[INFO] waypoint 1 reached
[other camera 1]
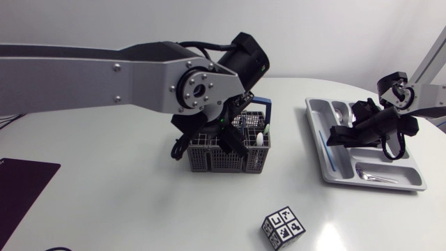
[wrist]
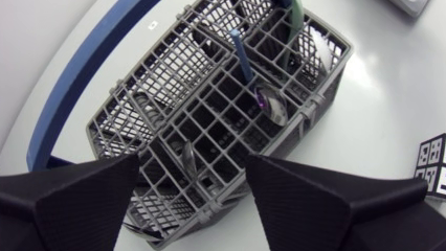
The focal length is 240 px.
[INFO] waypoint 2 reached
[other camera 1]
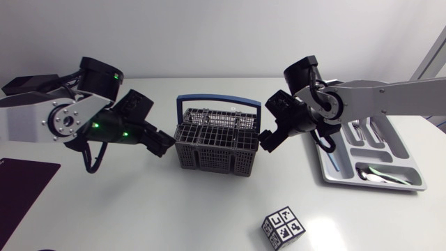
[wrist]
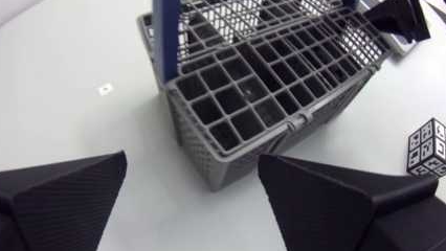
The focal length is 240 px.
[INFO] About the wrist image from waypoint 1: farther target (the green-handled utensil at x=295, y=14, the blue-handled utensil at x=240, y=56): The green-handled utensil.
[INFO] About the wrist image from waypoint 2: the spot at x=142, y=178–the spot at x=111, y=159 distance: 16.2 cm.
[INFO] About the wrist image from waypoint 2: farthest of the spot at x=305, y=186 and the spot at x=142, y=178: The spot at x=142, y=178.
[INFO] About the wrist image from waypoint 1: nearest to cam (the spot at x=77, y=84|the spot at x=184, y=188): The spot at x=77, y=84.
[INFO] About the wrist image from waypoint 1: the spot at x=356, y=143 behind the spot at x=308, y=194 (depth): 18.1 cm.
